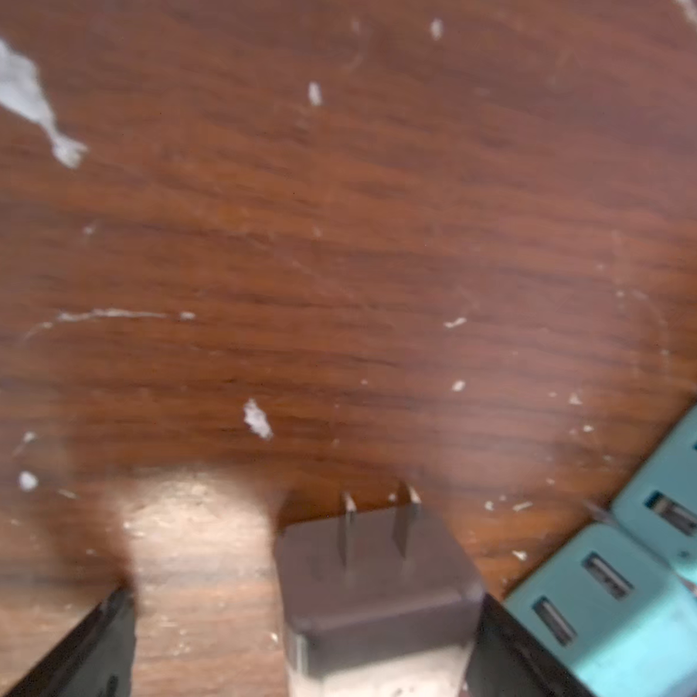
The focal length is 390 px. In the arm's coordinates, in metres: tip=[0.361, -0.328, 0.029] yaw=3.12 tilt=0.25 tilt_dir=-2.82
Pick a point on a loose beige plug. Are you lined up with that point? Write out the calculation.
Loose beige plug: at (376, 578)
Where the gripper would land: (292, 583)
Offset right in the picture ≈ 0.015 m
Offset up in the picture ≈ 0.013 m
Picture right, in the arm's axes = (cos(yaw), sin(yaw)) = (cos(3.12), sin(3.12)) = (-1.000, 0.022)
Picture up, in the arm's axes = (-sin(yaw), cos(yaw)) = (-0.022, -1.000)
Move = offset right × picture right + offset up × picture up = 0.015 × (-1.000, 0.022) + 0.013 × (-0.022, -1.000) = (-0.015, -0.013) m
Goal = tip + move = (0.361, -0.328) + (-0.015, -0.013) = (0.346, -0.341) m
Length of the move = √((-0.015)² + (-0.013)²) = 0.01985 m
Lined up (within 0.02 m)? 0.01985 < 0.02, so yes
